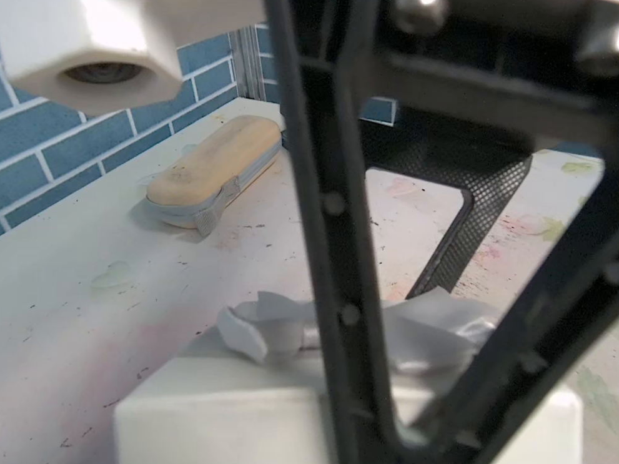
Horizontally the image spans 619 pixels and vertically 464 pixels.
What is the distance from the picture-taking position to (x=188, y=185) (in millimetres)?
400

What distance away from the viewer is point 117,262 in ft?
1.272

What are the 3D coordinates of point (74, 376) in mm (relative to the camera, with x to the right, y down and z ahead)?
(-158, 92, 298)

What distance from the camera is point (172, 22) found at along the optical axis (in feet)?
0.326

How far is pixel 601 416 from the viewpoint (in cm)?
24.3

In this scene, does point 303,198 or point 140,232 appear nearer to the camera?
point 303,198

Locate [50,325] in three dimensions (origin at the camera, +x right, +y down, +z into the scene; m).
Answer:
(-0.195, 0.067, 0.336)

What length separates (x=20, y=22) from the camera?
0.089m

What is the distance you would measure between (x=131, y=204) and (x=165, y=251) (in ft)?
0.315

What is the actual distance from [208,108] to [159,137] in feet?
0.349

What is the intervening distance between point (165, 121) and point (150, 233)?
0.841ft

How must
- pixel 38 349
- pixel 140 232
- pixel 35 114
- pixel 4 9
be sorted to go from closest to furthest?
1. pixel 4 9
2. pixel 38 349
3. pixel 140 232
4. pixel 35 114

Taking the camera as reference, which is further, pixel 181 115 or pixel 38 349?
pixel 181 115

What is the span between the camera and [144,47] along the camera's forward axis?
0.093 metres

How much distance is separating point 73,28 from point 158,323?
272 mm

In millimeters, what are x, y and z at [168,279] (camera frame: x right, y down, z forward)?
(-118, 38, 366)

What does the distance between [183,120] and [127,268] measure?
0.323 meters

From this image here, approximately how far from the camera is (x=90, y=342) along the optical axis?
12.60 inches

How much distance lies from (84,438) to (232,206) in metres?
0.237

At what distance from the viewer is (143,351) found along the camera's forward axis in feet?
1.015

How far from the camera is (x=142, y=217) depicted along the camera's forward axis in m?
0.439

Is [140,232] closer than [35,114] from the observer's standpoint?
Yes

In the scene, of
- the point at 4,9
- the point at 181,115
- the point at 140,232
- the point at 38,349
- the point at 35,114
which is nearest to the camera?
the point at 4,9
